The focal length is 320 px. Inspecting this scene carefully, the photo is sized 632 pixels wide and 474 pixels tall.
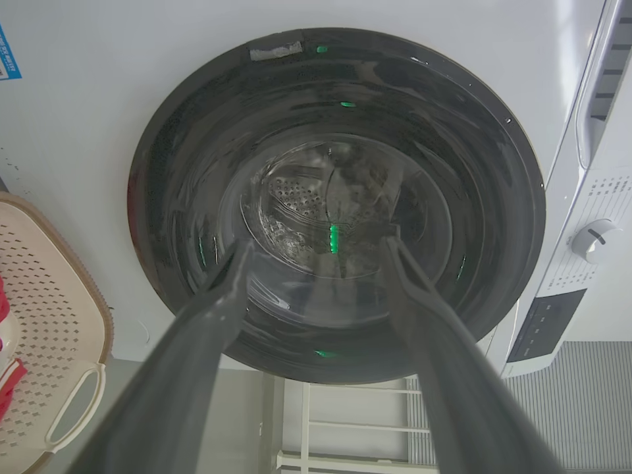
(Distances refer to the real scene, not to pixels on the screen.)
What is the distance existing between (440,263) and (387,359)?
170 mm

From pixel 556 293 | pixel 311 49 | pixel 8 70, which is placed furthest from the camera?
pixel 556 293

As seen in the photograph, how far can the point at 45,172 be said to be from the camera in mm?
430

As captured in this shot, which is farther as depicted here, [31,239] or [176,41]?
[31,239]

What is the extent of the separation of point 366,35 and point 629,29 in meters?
0.265

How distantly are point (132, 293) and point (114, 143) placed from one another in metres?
0.256

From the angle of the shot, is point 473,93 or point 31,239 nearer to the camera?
point 473,93

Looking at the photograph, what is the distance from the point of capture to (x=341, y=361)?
502mm

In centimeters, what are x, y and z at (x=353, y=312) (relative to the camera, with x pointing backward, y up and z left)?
(-51.3, -11.8, -6.0)

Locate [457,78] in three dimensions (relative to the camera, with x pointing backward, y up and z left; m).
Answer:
(-0.282, 0.143, -0.128)

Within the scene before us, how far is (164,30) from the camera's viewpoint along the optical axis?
12.36 inches

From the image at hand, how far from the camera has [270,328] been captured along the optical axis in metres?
0.502

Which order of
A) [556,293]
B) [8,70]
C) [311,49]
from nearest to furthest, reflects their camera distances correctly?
[311,49], [8,70], [556,293]

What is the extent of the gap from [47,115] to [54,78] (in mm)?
52

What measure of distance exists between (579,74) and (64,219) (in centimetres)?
67.3

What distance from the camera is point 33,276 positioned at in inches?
17.24

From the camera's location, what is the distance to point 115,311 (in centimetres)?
56.6

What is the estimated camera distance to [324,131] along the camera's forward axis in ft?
1.103

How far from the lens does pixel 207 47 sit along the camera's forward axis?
315mm

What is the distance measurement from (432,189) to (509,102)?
118 millimetres

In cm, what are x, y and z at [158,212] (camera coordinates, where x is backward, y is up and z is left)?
(-39.8, 3.1, 19.2)

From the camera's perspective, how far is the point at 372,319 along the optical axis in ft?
1.630
